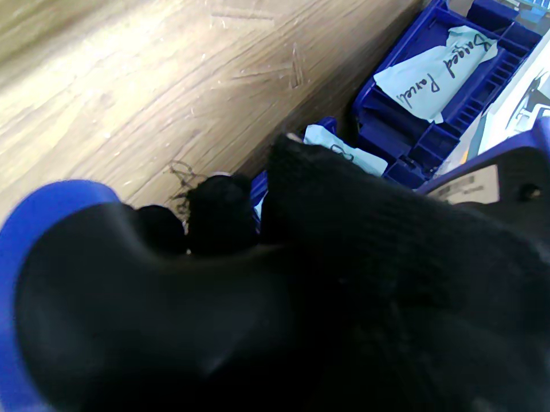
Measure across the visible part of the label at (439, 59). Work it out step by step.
Actual size ≈ 13.0 cm
Endpoints: (402, 106), (466, 26)
Size in pixels = sqrt((466 - 402)^2 + (106 - 26)^2) = 102 px
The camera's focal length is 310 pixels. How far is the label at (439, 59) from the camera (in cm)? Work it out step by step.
Depth = focal length * actual size / size in pixels = 310 * 13.0 / 102 = 39.5 cm
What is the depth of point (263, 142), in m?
0.313
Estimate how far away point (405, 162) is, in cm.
34.6
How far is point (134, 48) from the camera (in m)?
0.158
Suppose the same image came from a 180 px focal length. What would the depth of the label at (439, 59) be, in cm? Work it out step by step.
Depth = focal length * actual size / size in pixels = 180 * 13.0 / 102 = 22.9 cm
